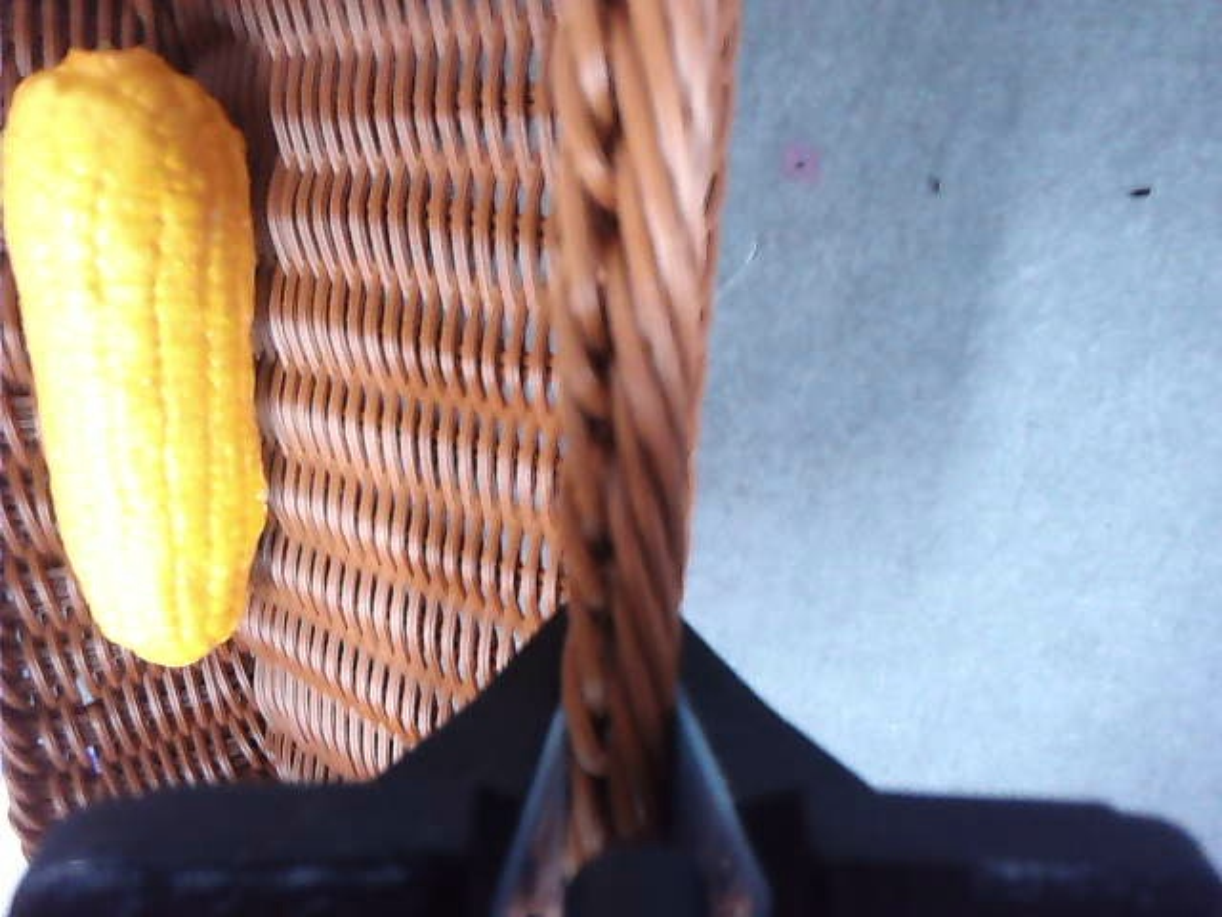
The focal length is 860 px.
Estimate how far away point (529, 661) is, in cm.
10.6
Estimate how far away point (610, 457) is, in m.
0.091
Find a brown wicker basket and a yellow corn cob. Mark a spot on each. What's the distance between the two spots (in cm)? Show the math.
Brown wicker basket: pixel (485, 176), depth ≈ 16.6 cm
Yellow corn cob: pixel (128, 234), depth ≈ 17.5 cm
Difference in the image plane ≈ 7.4 cm
Depth difference = 17.5 − 16.6 = 0.9 cm
Total distance = √(difference in the image plane² + depth difference²) = √(7.4² + 0.9²) = 7.5 cm
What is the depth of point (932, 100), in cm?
23.6
